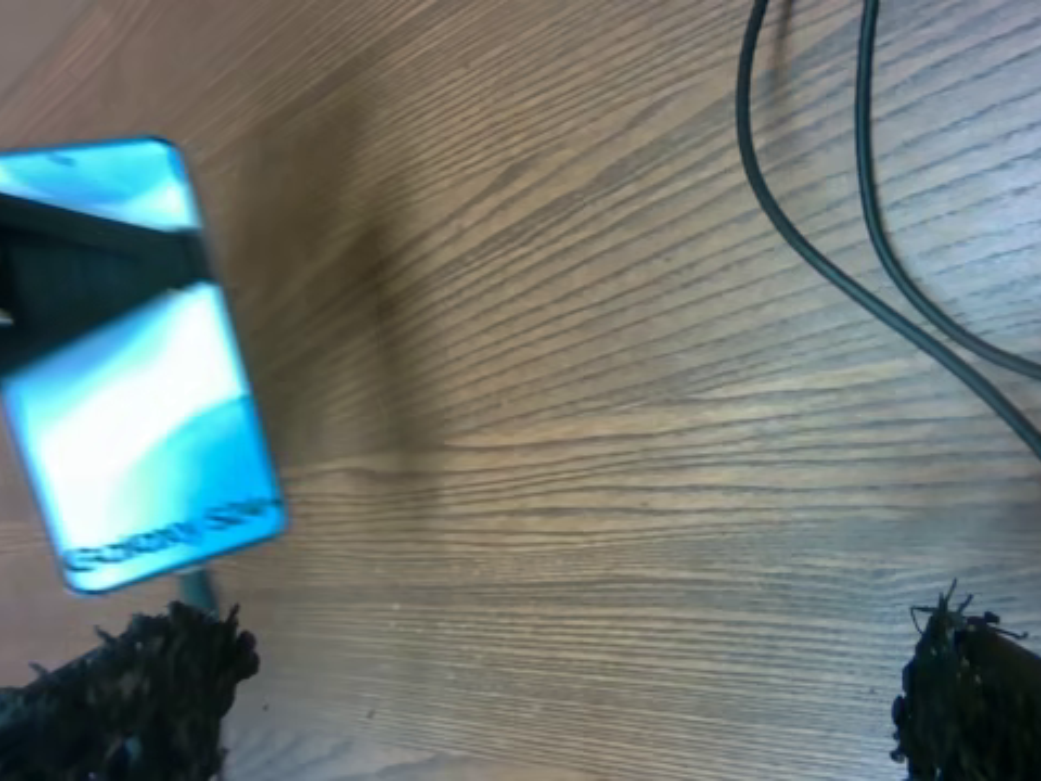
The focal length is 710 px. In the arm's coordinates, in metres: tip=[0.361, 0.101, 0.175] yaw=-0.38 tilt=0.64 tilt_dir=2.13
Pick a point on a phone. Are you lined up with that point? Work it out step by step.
Phone: at (133, 419)
Spot straight below the gripper: (846, 456)
Gap right in the picture: about -0.218 m
Gap up in the picture: about 0.011 m
Picture right, in the arm's axes = (cos(yaw), sin(yaw)) = (cos(-0.38), sin(-0.38)) = (0.929, -0.371)
Picture up, in the arm's axes = (-sin(yaw), cos(yaw)) = (0.371, 0.929)
Move = gap right * picture right + gap up * picture up = -0.218 * (0.929, -0.371) + 0.011 * (0.371, 0.929) = (-0.198, 0.091) m
Target = tip + move = (0.361, 0.101) + (-0.198, 0.091) = (0.163, 0.192) m
Distance to move = sqrt((-0.198)^2 + 0.091^2) = 0.218 m
Lined up (within 0.02 m)? 0.218 >= 0.02, so no
